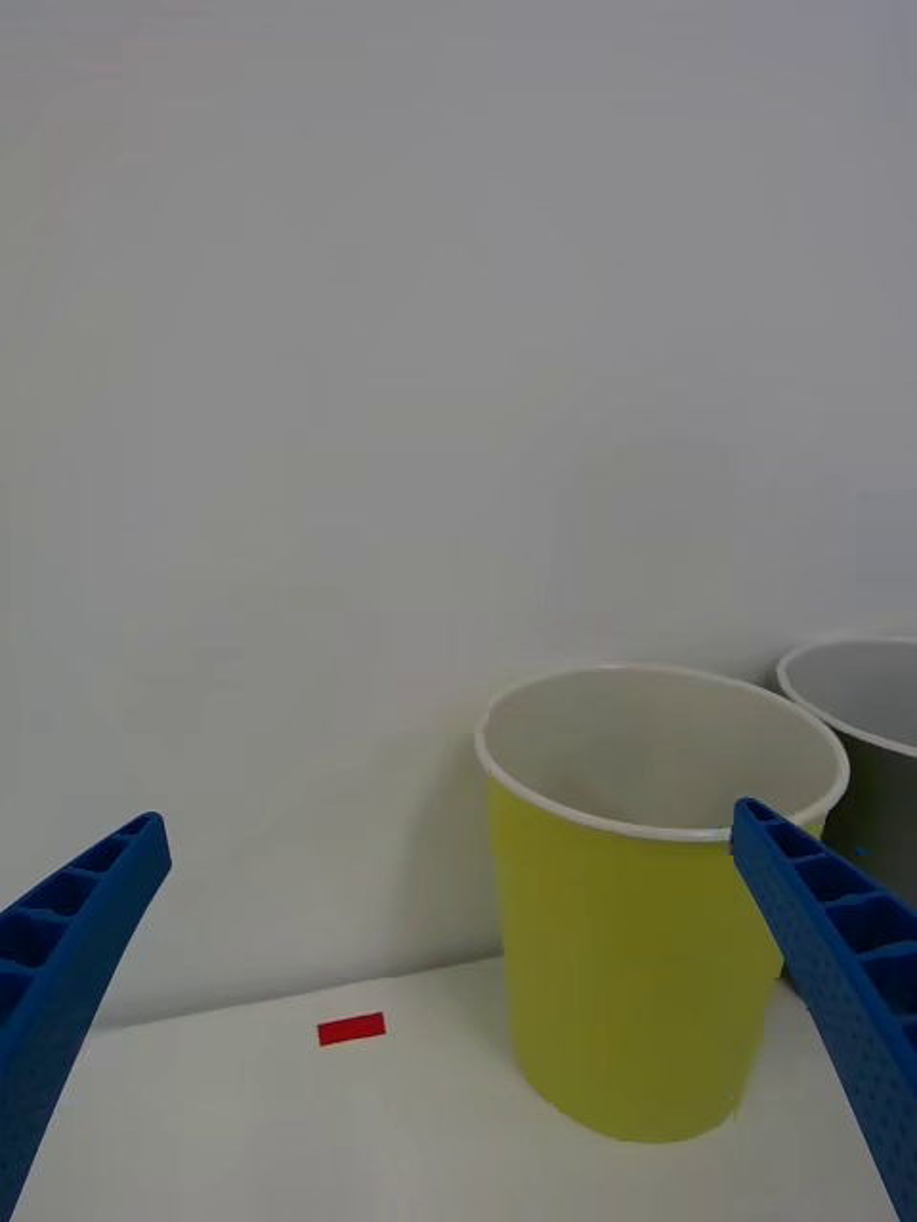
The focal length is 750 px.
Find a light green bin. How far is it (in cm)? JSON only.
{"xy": [640, 917], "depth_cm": 37.4}
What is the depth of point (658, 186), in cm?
44.4
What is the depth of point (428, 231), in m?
0.420
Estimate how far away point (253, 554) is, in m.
0.449
